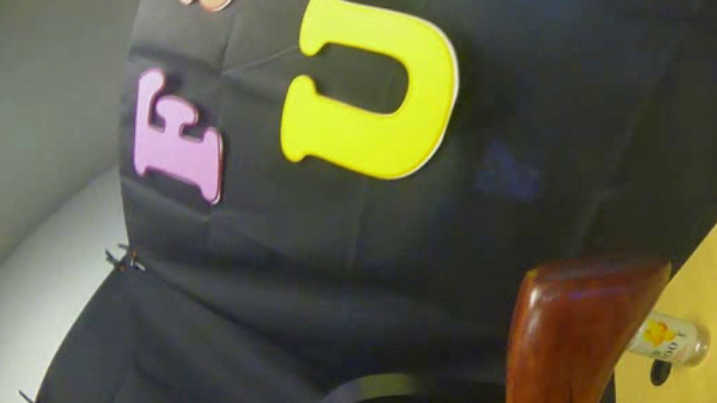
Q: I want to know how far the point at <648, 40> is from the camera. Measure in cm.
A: Roughly 47.7 centimetres.
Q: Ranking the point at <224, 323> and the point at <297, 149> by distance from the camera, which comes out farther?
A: The point at <224, 323>.
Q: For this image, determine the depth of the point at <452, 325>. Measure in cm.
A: Roughly 80.8 centimetres.
